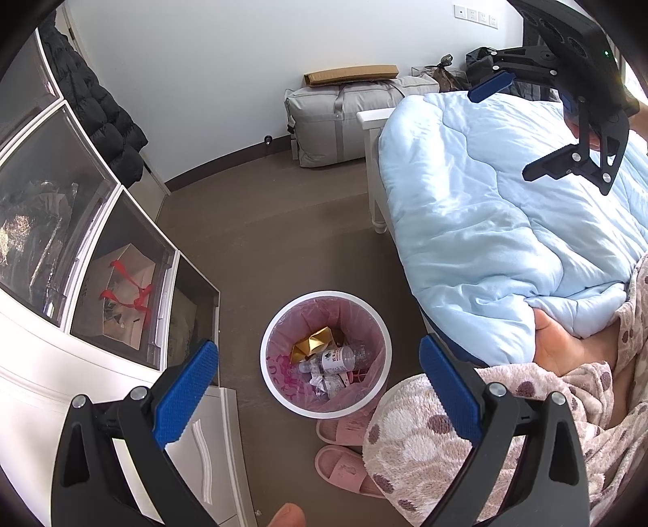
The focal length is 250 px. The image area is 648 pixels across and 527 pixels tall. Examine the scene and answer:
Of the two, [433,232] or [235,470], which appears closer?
[433,232]

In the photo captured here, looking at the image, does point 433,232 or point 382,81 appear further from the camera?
point 382,81

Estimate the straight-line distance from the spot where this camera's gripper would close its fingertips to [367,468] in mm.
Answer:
146

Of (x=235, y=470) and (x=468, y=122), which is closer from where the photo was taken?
(x=468, y=122)

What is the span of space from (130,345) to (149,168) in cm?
123.0

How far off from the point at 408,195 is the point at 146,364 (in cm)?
64.4

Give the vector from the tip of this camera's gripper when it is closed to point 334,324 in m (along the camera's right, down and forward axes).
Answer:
(0.035, 0.097, 0.473)

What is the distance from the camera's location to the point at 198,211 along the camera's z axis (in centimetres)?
121.0

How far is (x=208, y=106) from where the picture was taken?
0.998 meters

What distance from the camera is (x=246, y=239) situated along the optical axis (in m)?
1.026

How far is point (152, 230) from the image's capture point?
0.565 metres

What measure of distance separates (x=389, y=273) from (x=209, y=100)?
1213 mm

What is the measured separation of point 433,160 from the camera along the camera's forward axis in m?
0.372

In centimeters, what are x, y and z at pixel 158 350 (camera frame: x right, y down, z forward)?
(-39.9, 19.3, 49.6)

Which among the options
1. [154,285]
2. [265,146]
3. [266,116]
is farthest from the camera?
[265,146]

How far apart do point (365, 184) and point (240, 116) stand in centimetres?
77.4

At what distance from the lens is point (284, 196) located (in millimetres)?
1124

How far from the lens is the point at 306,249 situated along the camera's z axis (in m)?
0.942

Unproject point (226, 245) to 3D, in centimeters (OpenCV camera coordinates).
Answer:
(-41.0, -11.1, 103.4)

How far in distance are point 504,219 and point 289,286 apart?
2.335 ft

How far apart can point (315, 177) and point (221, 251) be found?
564 millimetres

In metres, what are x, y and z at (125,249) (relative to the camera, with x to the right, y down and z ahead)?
(-0.516, -0.058, 0.510)

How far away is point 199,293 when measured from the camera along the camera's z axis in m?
0.844

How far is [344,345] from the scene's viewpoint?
60.2 centimetres

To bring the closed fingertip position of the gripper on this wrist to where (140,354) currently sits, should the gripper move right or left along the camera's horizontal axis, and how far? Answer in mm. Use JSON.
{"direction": "left", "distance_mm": 437}

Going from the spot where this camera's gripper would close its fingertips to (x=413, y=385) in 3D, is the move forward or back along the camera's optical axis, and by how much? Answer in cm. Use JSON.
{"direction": "forward", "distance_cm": 5.7}

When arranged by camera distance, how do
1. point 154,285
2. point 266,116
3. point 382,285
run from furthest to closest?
point 266,116
point 382,285
point 154,285
